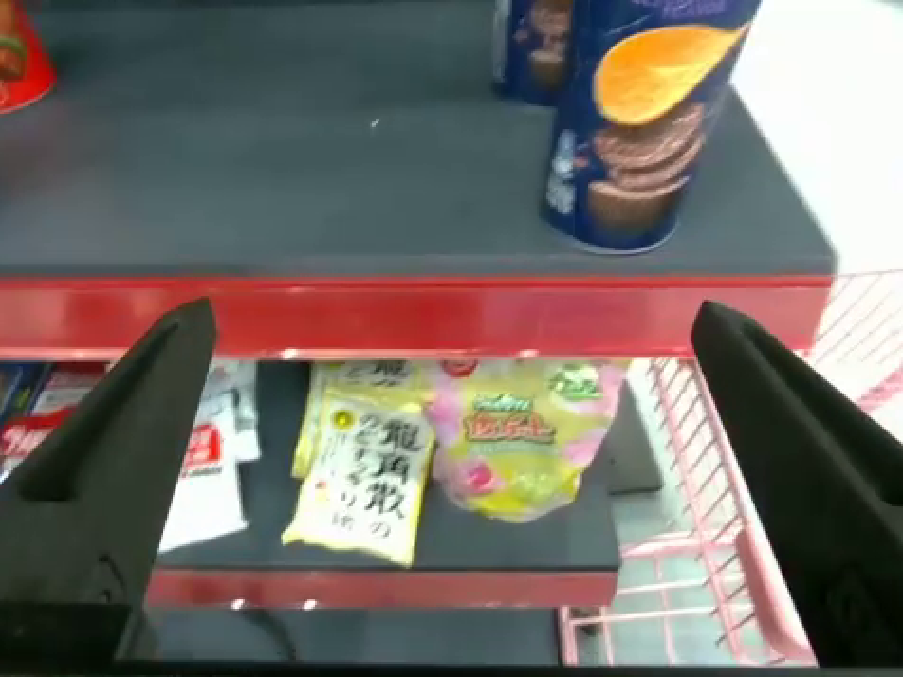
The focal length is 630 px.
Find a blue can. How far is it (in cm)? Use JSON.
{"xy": [657, 46], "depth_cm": 21.7}
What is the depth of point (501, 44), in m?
0.359
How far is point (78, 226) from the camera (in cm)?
32.3
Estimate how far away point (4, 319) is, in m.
0.307
